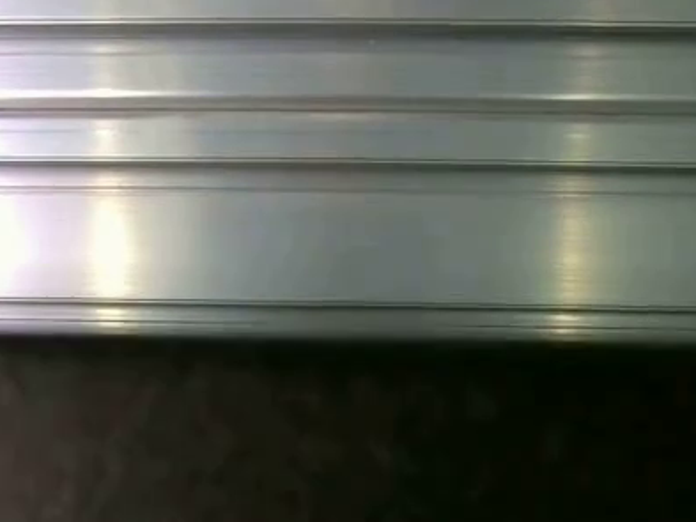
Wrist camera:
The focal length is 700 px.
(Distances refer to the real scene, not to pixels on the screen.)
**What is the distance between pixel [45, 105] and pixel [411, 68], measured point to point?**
approx. 102 mm

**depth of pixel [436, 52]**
approx. 200 mm

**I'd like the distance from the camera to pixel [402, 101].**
approx. 200 mm

